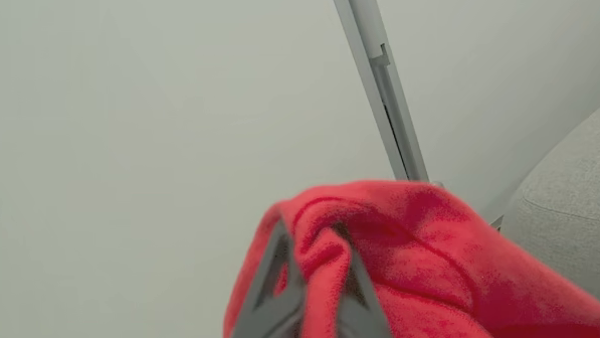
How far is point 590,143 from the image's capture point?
1.845 ft

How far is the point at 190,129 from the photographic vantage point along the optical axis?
615mm

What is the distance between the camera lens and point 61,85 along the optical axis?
1.755 ft

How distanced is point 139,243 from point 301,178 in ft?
0.78

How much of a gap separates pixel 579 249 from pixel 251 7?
479 millimetres

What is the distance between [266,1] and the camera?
2.147ft

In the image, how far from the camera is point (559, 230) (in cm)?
49.9

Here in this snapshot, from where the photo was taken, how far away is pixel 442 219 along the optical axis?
97 mm

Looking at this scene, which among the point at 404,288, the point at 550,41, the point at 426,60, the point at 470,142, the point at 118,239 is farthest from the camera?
the point at 550,41

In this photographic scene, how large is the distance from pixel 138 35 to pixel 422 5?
18.06 inches

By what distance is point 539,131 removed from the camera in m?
1.01

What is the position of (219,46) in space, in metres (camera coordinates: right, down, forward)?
(-0.098, -0.152, 0.626)

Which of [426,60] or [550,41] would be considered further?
[550,41]

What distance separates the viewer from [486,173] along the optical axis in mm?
940

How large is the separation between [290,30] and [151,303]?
400 mm

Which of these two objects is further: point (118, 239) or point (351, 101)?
point (351, 101)

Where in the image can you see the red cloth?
[483,335]

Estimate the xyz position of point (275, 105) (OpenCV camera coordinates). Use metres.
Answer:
(-0.031, -0.087, 0.676)
